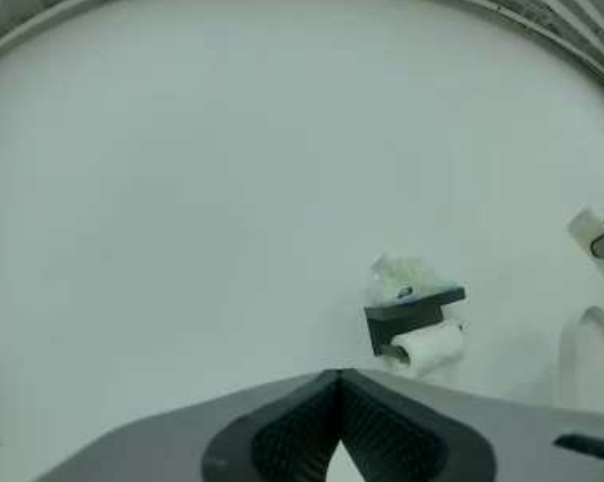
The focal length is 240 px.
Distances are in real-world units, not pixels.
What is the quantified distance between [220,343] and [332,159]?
1.421 ft

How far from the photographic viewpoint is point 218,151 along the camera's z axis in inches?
19.89

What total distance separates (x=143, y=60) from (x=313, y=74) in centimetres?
52.1

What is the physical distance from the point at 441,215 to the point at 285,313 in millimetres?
401

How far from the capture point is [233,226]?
0.47 m

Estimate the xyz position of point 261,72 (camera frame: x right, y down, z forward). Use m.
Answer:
(-0.115, -0.442, 0.572)

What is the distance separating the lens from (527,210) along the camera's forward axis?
1.705ft

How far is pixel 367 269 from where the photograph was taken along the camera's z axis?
45.7 cm

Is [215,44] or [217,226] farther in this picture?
[215,44]

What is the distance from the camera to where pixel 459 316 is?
0.44 metres

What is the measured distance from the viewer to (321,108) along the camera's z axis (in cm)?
54.7

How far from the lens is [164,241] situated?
17.87 inches

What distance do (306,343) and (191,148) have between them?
0.47 m

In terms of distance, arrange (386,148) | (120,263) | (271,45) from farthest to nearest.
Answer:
(271,45) → (386,148) → (120,263)

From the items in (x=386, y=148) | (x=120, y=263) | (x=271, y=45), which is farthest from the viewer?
(x=271, y=45)

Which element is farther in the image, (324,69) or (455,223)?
(324,69)

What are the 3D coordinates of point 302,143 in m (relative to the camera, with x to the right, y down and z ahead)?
(-0.003, -0.216, 0.518)

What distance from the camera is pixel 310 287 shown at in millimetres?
446

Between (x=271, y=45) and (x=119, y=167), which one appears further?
(x=271, y=45)

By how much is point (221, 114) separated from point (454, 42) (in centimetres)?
94.4

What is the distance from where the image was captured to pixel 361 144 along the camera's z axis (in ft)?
1.72

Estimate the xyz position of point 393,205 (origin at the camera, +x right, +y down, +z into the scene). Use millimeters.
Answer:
(194, -77, 492)

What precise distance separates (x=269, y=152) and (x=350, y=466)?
666 millimetres
